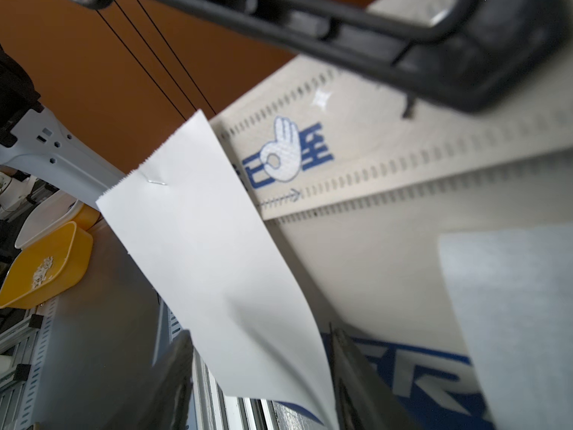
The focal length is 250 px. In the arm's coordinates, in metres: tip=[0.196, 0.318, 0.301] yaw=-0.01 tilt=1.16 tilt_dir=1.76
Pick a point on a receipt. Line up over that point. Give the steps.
Receipt: at (213, 252)
Where the gripper would land: (361, 388)
Error right in the image ≈ -0.008 m
Error up in the image ≈ 0.024 m
Image right, in the arm's axes = (cos(yaw), sin(yaw)) = (cos(-0.01), sin(-0.01)) = (1.000, -0.010)
Image up, in the arm's axes = (-sin(yaw), cos(yaw)) = (0.010, 1.000)
Move = error right · image right + error up · image up = -0.008 · (1.000, -0.010) + 0.024 · (0.010, 1.000) = (-0.008, 0.024) m
Goal = tip + move = (0.196, 0.318) + (-0.008, 0.024) = (0.188, 0.342) m
Distance to move = √((-0.008)² + 0.024²) = 0.025 m
Lined up to begin with (within 0.02 m)? 0.025 ≥ 0.02, so no
